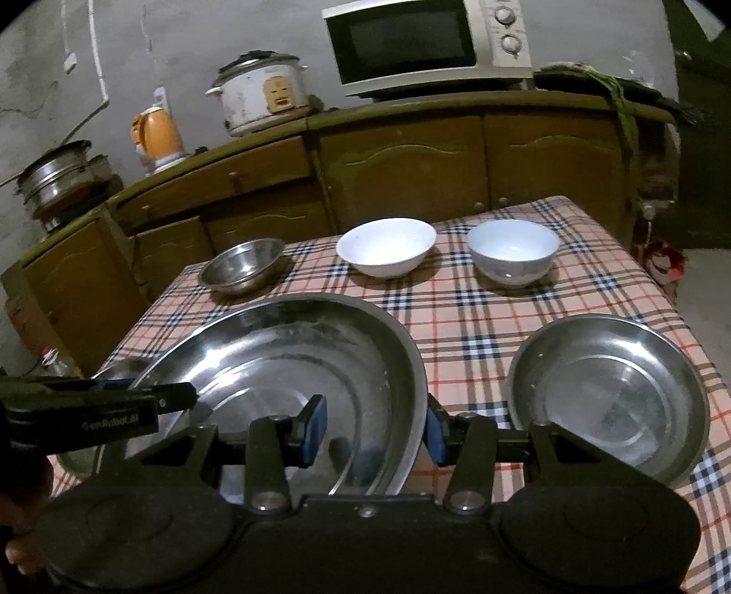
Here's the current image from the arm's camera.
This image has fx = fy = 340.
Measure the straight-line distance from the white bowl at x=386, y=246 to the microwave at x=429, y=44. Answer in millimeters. 528 mm
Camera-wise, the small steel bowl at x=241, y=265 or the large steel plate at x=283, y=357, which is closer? The large steel plate
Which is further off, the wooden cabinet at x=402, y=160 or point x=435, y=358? The wooden cabinet at x=402, y=160
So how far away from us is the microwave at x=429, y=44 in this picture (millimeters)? 586 mm
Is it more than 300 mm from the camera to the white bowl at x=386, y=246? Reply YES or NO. YES
